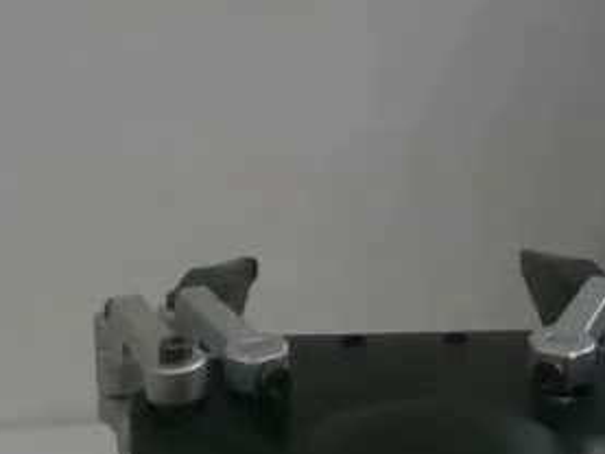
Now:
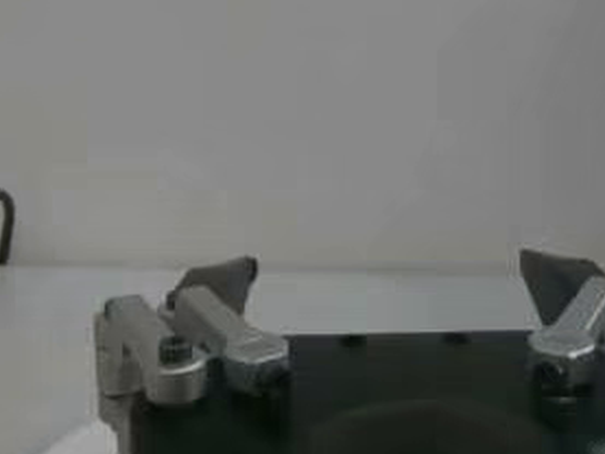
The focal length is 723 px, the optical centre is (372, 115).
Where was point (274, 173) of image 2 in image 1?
hidden
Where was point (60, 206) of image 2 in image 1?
out of view
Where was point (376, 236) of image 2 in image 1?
hidden
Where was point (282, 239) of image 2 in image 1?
hidden
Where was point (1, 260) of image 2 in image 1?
out of view
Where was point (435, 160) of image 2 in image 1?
[291, 298]
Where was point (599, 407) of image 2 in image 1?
on the gripper
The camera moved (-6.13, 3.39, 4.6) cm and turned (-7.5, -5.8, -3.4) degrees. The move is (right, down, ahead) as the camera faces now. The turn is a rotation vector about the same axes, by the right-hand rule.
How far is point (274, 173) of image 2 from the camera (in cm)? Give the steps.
In image 1: hidden, so can't triangulate
Depth by eye ≈ 54.6 cm
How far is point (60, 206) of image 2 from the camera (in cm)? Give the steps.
In image 1: out of view, so can't triangulate
Depth by eye ≈ 52.7 cm
